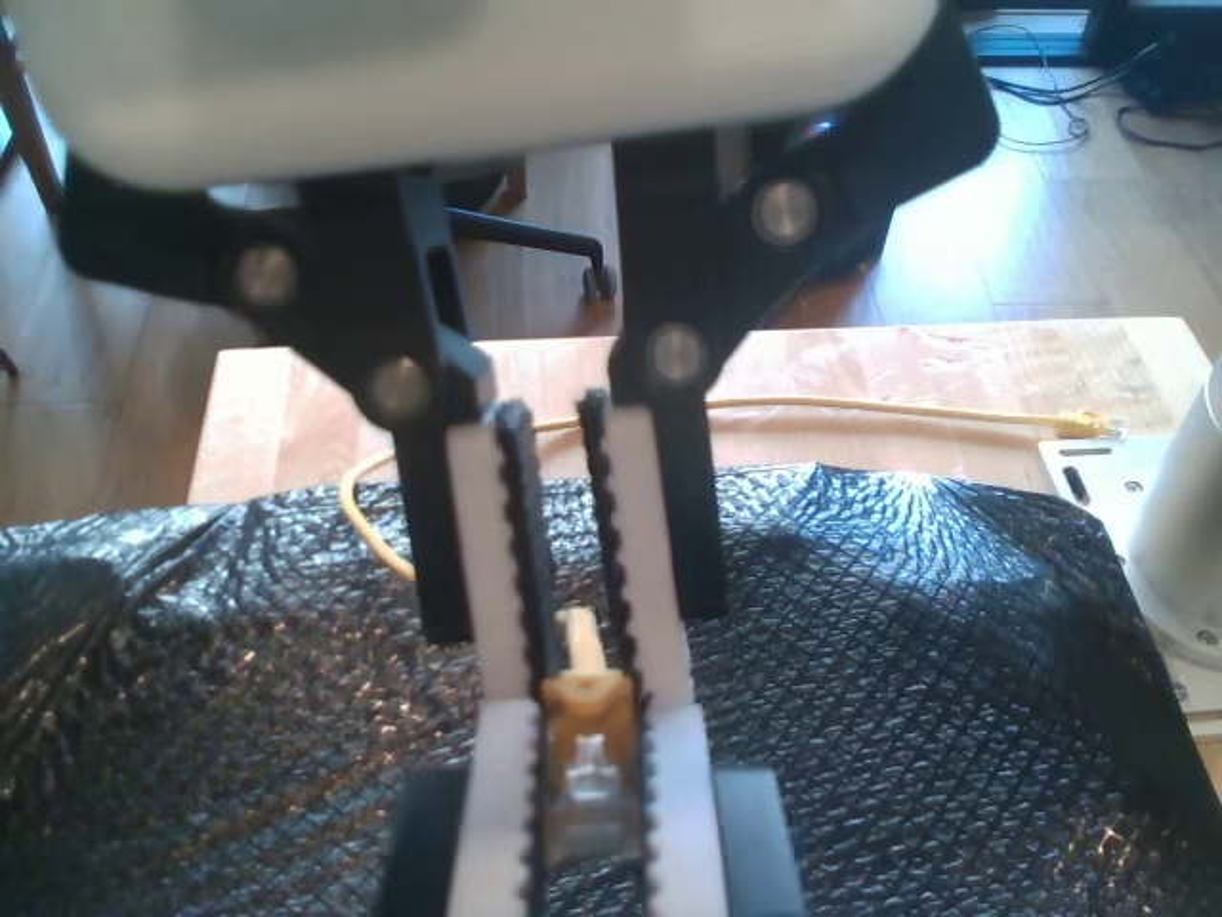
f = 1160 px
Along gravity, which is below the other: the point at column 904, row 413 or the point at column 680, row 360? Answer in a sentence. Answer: Of the point at column 904, row 413 and the point at column 680, row 360, the point at column 904, row 413 is lower.
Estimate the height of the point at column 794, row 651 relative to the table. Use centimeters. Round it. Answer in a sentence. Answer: Relative to the table, the height of the point at column 794, row 651 is 7 cm.
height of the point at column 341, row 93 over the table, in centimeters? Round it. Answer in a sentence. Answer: The point at column 341, row 93 is 40 cm above the table.
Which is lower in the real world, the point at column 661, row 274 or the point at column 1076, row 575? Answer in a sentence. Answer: Of the point at column 661, row 274 and the point at column 1076, row 575, the point at column 1076, row 575 is lower.
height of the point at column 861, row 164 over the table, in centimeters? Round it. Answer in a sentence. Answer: Relative to the table, the height of the point at column 861, row 164 is 39 cm.
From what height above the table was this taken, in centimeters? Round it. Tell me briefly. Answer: The camera is 44 cm above the table.
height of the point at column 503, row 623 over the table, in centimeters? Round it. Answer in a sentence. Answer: Relative to the table, the height of the point at column 503, row 623 is 34 cm.
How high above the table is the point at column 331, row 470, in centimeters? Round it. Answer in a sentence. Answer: The point at column 331, row 470 is 0 cm above the table.
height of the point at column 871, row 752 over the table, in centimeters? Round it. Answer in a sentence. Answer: Measured up from the table, the point at column 871, row 752 is at 6 cm.
